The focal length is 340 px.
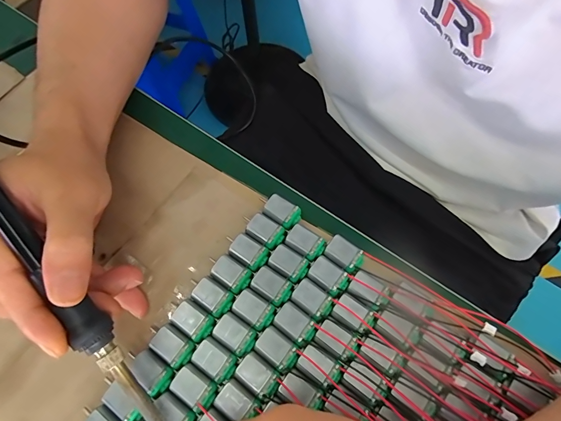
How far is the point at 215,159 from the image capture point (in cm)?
28.8

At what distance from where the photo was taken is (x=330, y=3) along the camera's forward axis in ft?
0.810

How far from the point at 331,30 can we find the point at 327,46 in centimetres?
1.6

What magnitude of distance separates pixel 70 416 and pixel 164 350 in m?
0.072

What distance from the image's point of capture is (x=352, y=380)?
0.206 metres

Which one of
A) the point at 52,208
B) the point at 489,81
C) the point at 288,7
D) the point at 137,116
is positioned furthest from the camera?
the point at 288,7

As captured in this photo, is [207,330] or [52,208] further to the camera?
[207,330]

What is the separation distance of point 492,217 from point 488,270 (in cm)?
7.0

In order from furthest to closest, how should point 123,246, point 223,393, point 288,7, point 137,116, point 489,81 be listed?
point 288,7 > point 137,116 > point 123,246 > point 489,81 > point 223,393

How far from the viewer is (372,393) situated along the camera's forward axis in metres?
0.203

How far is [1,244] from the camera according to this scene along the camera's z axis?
17.3 cm

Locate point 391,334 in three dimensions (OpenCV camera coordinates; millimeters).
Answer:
(70, 78, 215)

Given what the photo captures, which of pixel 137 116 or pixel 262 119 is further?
pixel 262 119

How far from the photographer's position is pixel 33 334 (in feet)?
0.549

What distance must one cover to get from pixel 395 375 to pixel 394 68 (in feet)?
0.720

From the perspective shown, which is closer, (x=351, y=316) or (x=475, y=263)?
(x=351, y=316)

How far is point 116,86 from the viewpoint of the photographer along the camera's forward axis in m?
0.274

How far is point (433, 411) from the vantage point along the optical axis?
19.8 cm

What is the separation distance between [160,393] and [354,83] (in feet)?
0.895

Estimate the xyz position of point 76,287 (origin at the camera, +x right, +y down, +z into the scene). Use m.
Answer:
(-0.102, 0.039, 0.170)

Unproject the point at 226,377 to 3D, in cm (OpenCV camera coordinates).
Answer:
(-3.3, 10.3, 21.0)

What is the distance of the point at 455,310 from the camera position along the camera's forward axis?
21.9cm

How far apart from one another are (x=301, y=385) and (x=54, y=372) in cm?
16.2
